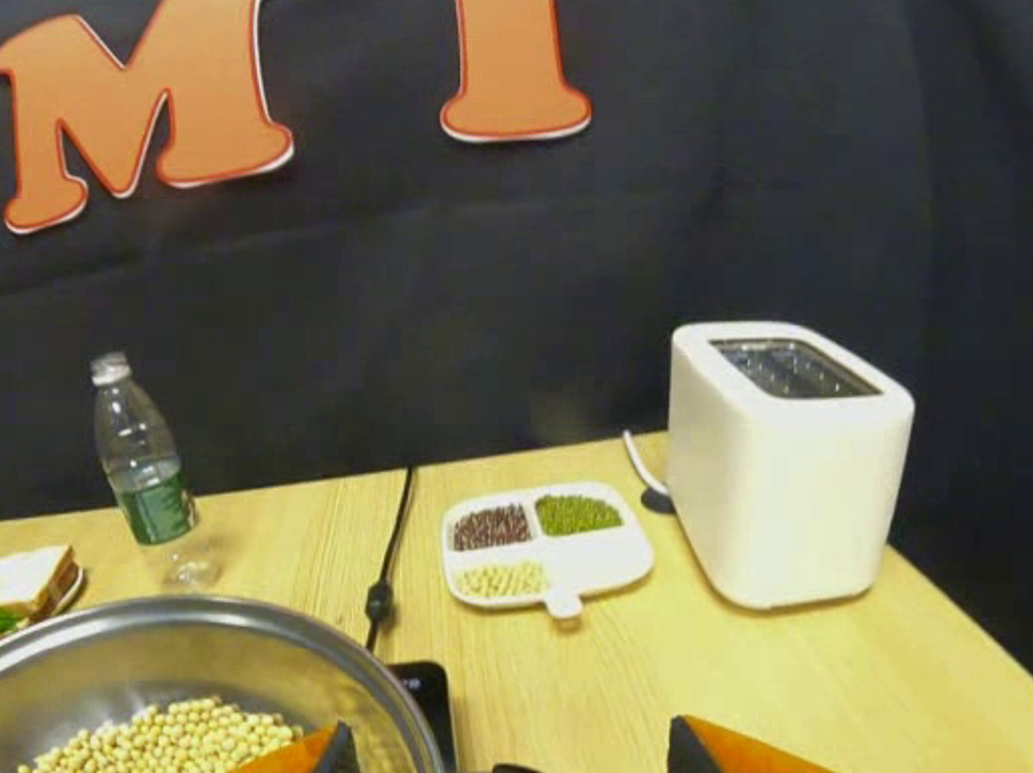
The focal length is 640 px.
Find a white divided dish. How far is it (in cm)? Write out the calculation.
Pixel: (591, 563)
Opposite edges: (445, 567), (648, 540)
Apparent span = √((648 - 445)² + (567 - 540)²) = 205 px
True span ≈ 16.0 cm
Depth = focal length · true span / apparent span = 640 · 16.0 / 205 = 50.0 cm
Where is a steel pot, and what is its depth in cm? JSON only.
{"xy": [83, 667], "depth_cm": 29.1}
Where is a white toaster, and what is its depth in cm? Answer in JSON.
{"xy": [788, 416], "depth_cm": 32.8}
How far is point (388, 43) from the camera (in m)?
0.530
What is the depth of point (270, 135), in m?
0.558
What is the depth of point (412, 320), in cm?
67.6
